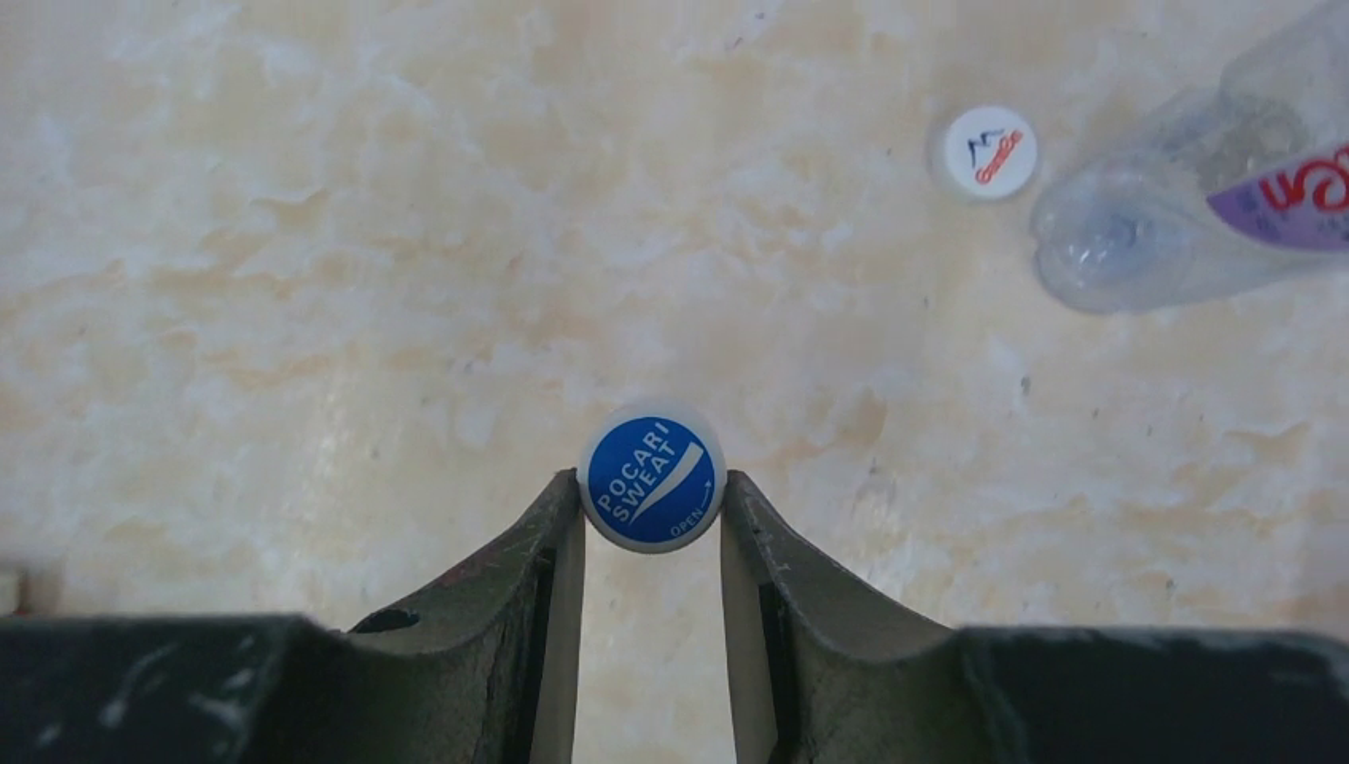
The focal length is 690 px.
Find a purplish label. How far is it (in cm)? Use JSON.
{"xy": [1292, 210], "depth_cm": 13.9}
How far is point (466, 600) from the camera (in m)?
0.08
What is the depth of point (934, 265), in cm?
23.8
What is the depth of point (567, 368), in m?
0.24
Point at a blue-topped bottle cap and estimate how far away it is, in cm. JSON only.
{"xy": [651, 478], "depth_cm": 13.8}
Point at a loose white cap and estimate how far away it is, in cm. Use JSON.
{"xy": [983, 152], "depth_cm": 22.6}
